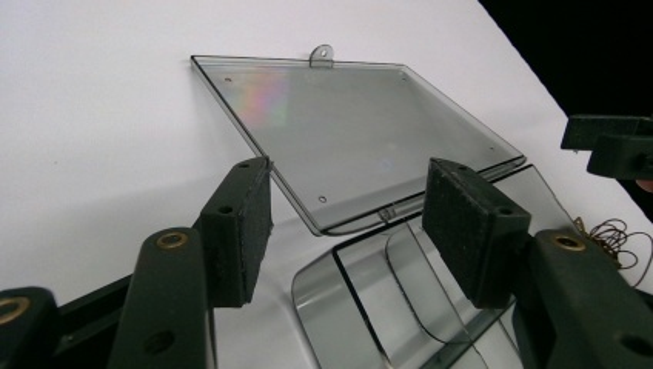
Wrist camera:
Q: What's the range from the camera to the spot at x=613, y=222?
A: About 0.365 m.
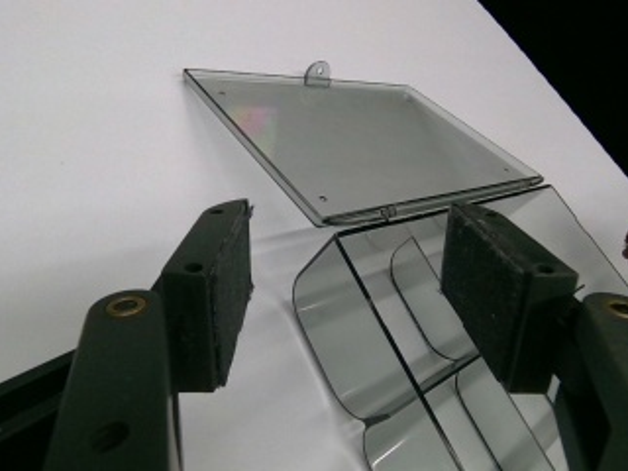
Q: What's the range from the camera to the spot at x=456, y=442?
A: About 0.179 m.
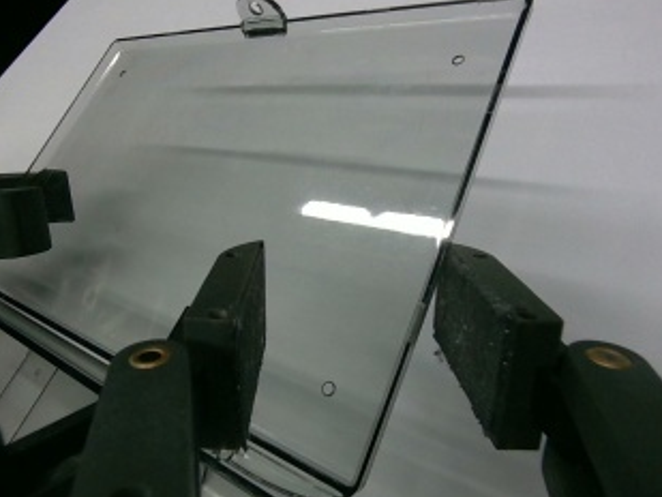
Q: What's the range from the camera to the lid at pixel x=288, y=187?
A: About 0.189 m.
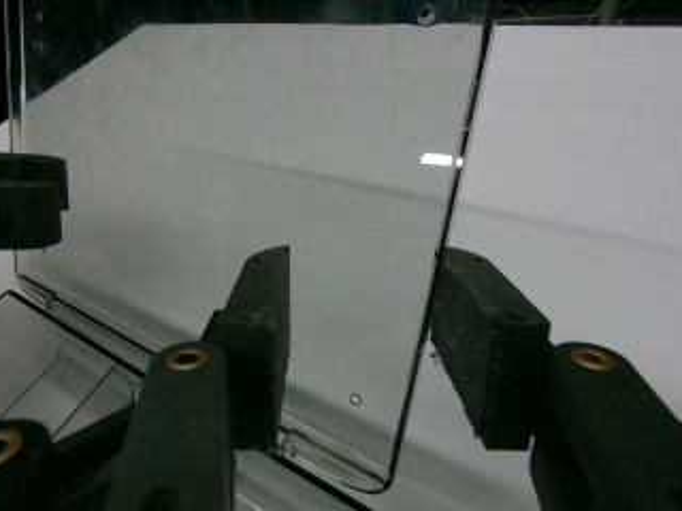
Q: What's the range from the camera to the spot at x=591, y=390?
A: About 0.063 m.
